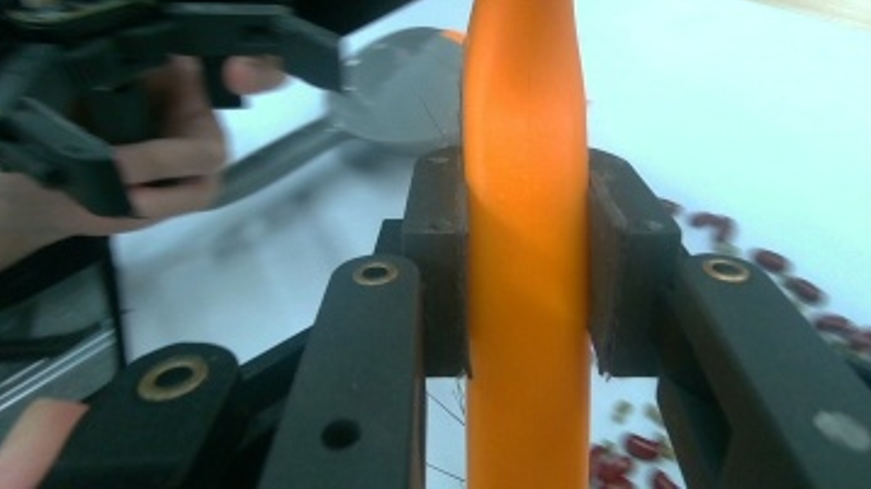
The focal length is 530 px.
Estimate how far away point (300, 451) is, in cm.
4.6
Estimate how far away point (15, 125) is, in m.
0.153
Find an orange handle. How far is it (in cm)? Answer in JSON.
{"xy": [524, 74], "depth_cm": 7.9}
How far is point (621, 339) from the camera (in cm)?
8.2
